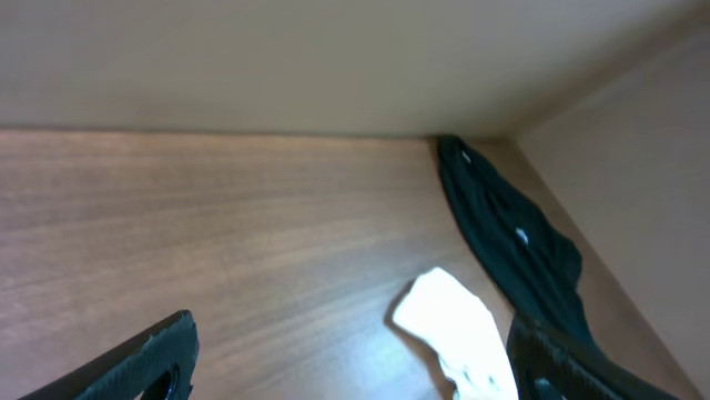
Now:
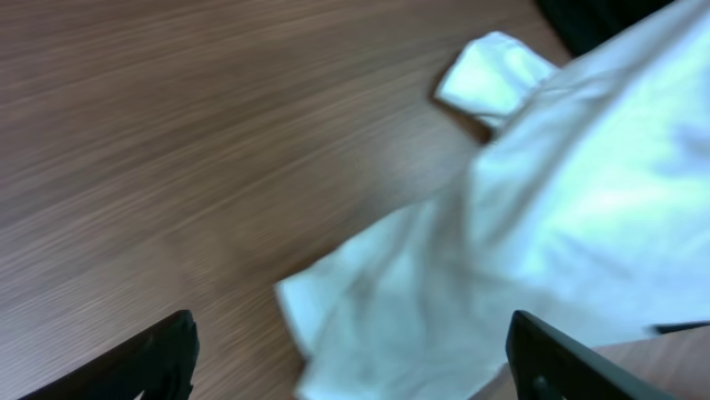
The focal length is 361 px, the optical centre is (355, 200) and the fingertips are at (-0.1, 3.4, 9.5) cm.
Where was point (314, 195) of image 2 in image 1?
out of view
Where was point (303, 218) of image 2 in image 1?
out of view
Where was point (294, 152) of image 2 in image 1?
[272, 369]
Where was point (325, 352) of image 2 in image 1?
out of view
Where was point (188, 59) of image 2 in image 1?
[201, 282]
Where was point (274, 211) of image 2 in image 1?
out of view
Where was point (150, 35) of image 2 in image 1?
[177, 260]
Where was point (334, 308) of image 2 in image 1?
out of view
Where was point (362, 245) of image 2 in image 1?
out of view
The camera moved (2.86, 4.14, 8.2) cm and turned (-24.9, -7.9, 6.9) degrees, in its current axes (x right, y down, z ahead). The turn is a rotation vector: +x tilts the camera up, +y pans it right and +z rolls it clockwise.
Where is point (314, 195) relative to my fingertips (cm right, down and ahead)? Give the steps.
In image 1: out of view, so can't triangulate
Estimated depth: about 26.7 cm
Right of the camera = (x - centre x) * depth / focal length = (314 - 355) * 26.7 / 361 = -3.0 cm
Down from the camera = (y - centre y) * depth / focal length = (195 - 200) * 26.7 / 361 = -0.4 cm
Offset = (right, down, depth) - fingertips = (-3.0, -0.4, 26.7) - (-0.1, 3.4, 9.5) = (-2.9, -3.8, 17.2) cm
Between the fingers? no
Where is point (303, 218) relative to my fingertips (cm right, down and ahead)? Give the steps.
In image 1: out of view, so can't triangulate
Estimated depth: about 25.9 cm
Right of the camera = (x - centre x) * depth / focal length = (303 - 355) * 25.9 / 361 = -3.7 cm
Down from the camera = (y - centre y) * depth / focal length = (218 - 200) * 25.9 / 361 = 1.3 cm
Offset = (right, down, depth) - fingertips = (-3.7, 1.3, 25.9) - (-0.1, 3.4, 9.5) = (-3.6, -2.1, 16.4) cm
Between the fingers? no
